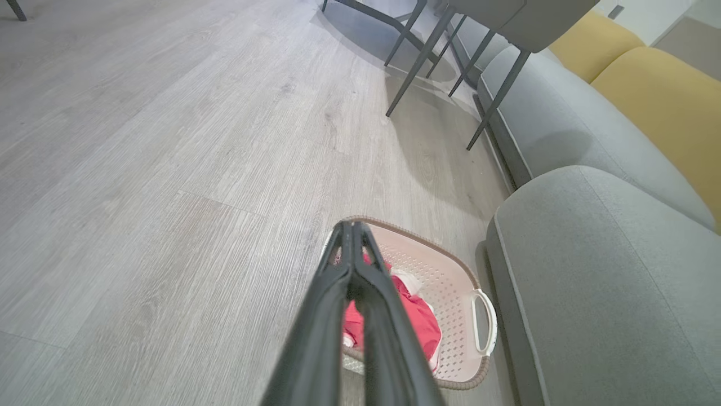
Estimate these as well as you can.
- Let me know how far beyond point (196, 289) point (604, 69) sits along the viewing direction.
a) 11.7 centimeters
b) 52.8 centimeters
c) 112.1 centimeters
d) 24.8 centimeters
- c)
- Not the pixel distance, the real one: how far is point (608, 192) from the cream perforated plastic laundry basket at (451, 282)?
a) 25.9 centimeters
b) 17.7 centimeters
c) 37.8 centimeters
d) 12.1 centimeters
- c)
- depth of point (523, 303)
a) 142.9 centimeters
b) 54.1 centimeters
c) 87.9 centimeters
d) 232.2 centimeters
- b)
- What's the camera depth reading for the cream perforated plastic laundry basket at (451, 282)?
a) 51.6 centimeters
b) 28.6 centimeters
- a)
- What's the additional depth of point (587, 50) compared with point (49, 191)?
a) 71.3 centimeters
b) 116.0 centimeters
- b)
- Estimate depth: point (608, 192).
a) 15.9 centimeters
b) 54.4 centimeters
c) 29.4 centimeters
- b)
